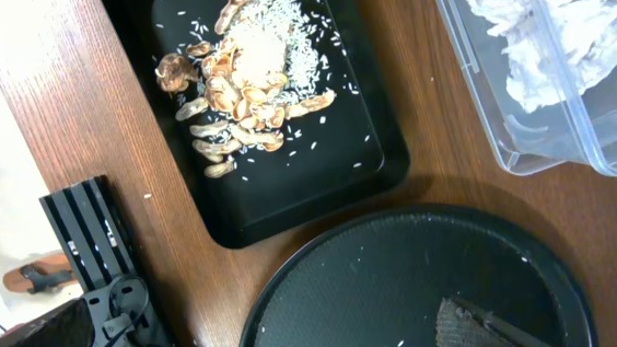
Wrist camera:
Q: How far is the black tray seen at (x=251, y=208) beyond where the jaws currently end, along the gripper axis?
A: The black tray seen at (x=251, y=208): 239 millimeters.
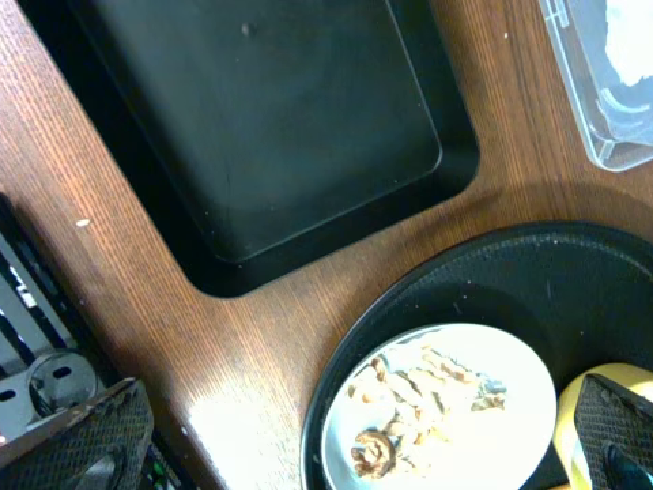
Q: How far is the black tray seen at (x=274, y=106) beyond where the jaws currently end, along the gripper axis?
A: The black tray seen at (x=274, y=106): 214 millimeters.
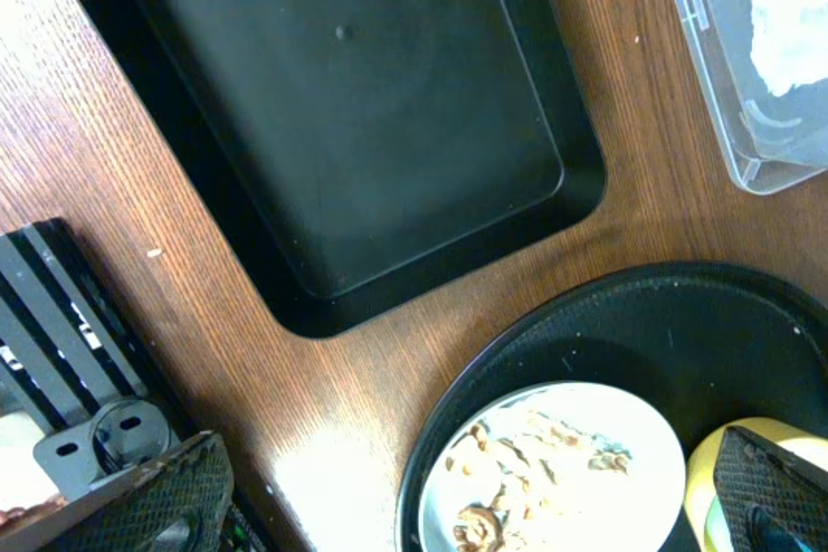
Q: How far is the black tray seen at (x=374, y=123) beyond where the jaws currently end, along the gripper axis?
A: The black tray seen at (x=374, y=123): 214 millimeters.
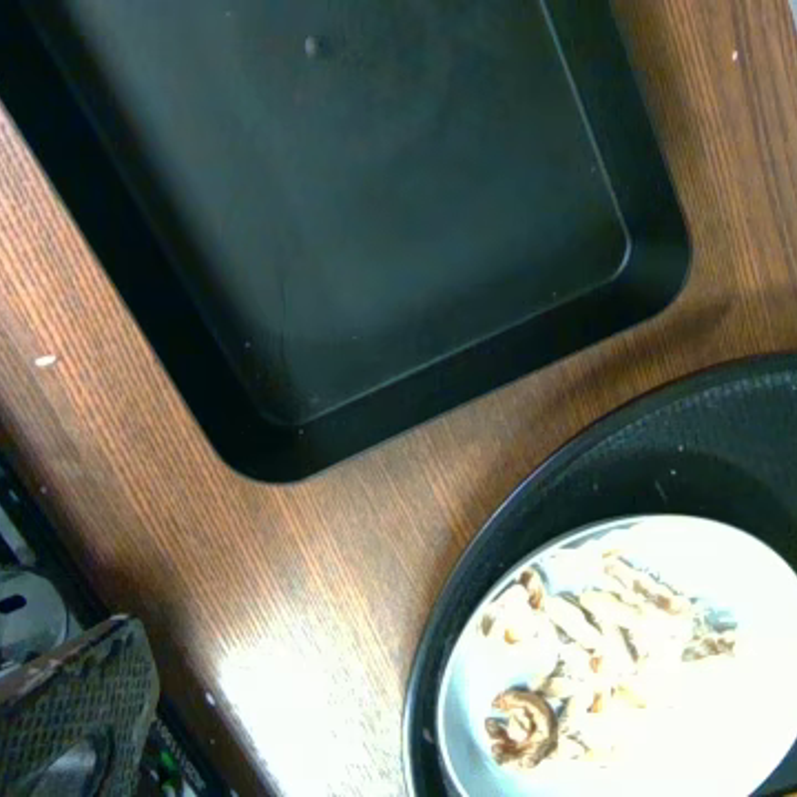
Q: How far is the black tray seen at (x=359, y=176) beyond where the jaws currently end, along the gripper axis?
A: The black tray seen at (x=359, y=176): 214 millimeters.
